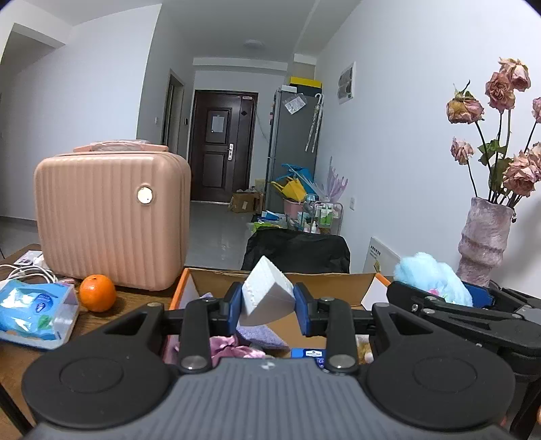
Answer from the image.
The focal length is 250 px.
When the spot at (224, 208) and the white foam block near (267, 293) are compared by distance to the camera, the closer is the white foam block near (267, 293).
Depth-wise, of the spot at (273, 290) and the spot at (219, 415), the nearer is the spot at (219, 415).
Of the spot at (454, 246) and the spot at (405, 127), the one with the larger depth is the spot at (405, 127).
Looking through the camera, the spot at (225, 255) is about 257 cm away.
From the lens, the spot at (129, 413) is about 4 cm away.
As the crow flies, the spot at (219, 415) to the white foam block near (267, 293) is 8 cm.
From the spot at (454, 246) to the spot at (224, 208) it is 389 cm.
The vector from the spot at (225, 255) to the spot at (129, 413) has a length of 258 cm.
